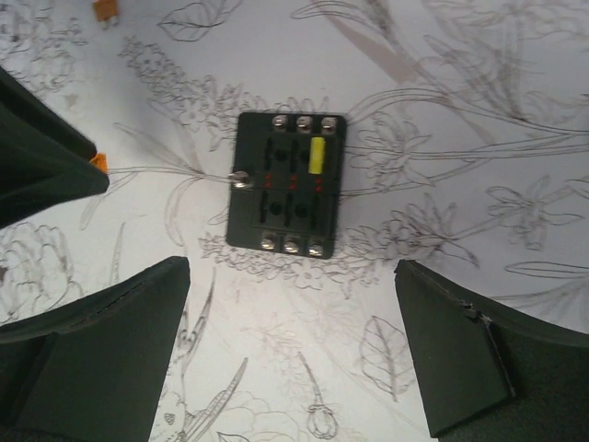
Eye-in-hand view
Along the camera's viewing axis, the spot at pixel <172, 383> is 9.9 inches out.
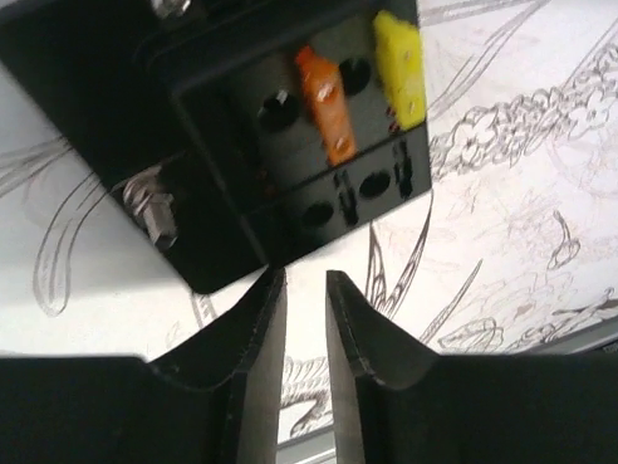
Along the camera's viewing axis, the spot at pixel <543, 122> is 6.3 inches out.
